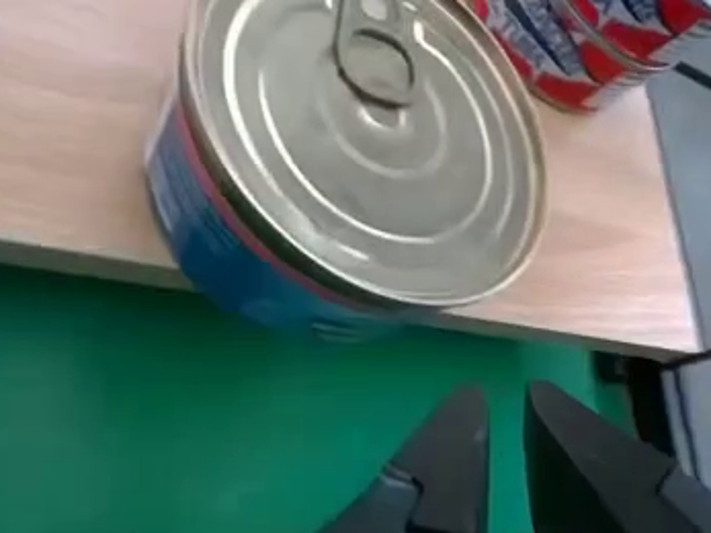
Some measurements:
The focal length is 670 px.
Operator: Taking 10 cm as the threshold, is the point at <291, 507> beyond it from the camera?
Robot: yes
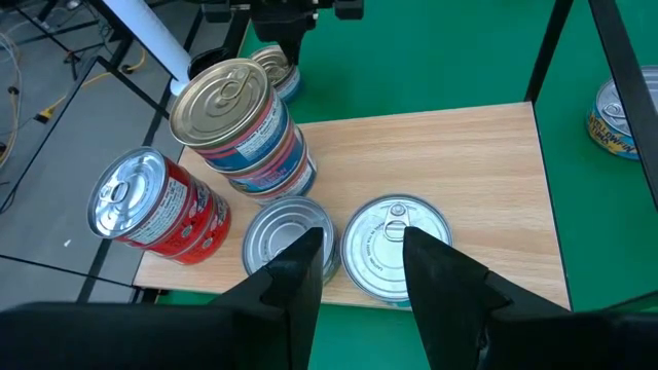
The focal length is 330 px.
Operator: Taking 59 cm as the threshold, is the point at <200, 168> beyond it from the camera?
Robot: no
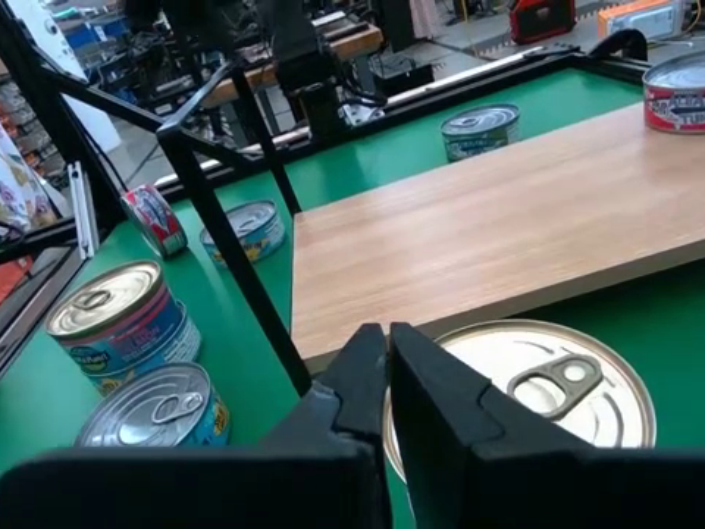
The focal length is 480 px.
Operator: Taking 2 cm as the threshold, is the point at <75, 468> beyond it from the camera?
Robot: yes
